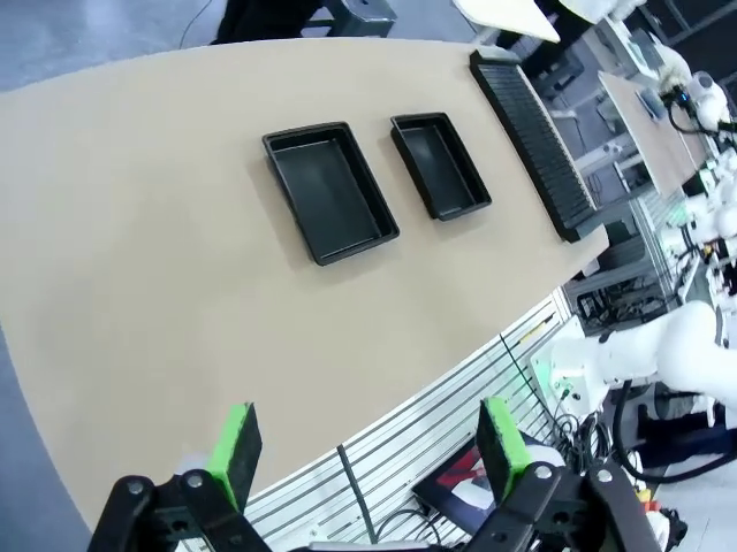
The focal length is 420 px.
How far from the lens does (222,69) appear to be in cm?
53.2

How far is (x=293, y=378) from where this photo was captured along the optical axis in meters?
0.48

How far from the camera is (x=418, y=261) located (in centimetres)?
62.2

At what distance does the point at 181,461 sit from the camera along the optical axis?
1.263 feet

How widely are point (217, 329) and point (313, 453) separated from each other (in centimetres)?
18.7

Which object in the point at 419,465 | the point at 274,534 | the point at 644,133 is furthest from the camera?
the point at 644,133

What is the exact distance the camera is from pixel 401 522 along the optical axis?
0.64 metres

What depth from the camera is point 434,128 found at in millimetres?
719

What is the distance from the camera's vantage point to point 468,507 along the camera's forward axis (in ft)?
1.98

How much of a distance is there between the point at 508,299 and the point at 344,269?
320mm

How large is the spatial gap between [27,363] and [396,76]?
73.6cm

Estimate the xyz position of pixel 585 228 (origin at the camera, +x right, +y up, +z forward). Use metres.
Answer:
(0.482, 0.120, 0.834)

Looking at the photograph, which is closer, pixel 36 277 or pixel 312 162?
pixel 36 277

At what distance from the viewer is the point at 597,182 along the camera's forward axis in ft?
10.29

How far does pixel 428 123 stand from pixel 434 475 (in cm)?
63.5

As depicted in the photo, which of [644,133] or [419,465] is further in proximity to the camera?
[644,133]

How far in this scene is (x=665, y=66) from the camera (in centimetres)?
224.0

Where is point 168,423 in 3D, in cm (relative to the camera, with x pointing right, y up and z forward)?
(-21.6, -15.3, 39.5)

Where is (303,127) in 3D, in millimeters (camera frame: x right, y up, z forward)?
(-89, 212, 537)

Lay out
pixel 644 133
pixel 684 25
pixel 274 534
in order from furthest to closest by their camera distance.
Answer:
pixel 684 25, pixel 644 133, pixel 274 534

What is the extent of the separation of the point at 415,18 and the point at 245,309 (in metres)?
2.60

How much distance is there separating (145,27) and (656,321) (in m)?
2.06
